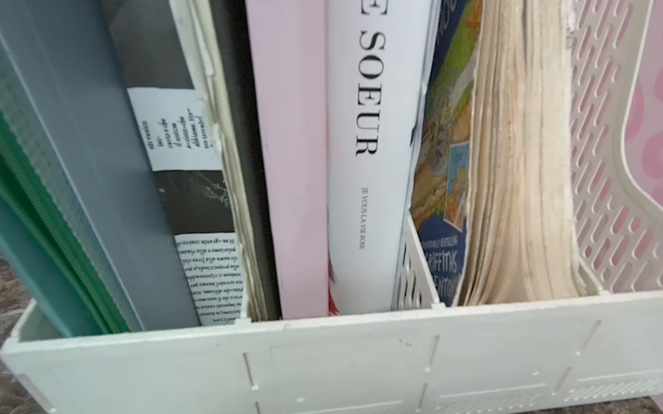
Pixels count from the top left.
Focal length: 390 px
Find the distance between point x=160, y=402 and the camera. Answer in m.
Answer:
0.173
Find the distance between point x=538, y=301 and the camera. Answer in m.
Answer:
0.158
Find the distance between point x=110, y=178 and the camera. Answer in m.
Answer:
0.154
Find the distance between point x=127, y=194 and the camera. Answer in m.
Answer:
0.166
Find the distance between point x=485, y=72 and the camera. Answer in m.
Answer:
0.161
